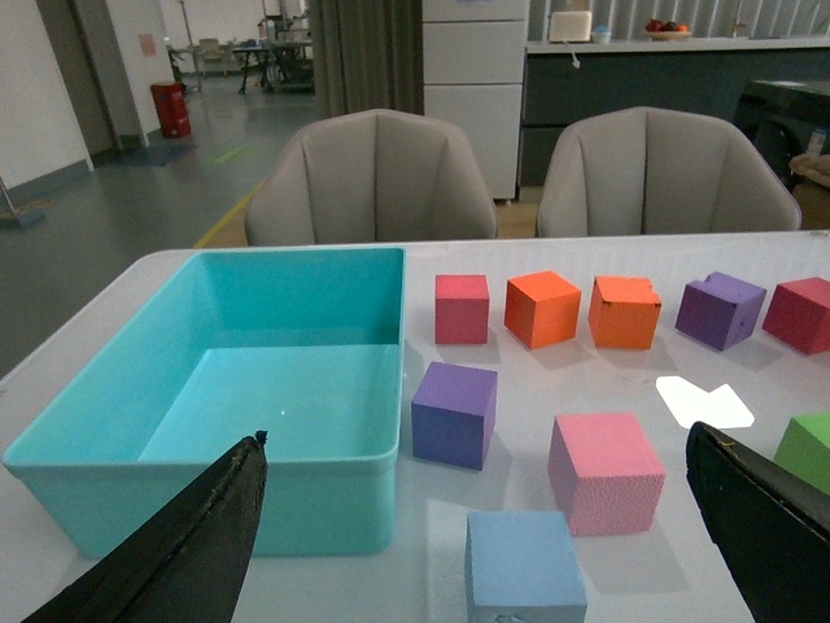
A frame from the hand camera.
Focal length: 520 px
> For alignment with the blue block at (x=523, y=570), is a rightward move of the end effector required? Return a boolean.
true
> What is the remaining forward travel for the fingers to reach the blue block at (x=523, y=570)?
9.9 centimetres
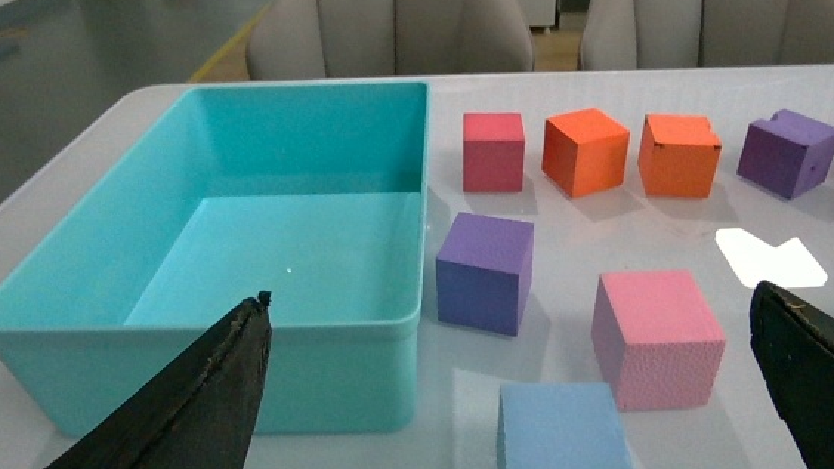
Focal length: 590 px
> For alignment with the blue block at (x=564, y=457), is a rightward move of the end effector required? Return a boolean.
true
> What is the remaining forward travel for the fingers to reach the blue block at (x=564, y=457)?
9.5 centimetres
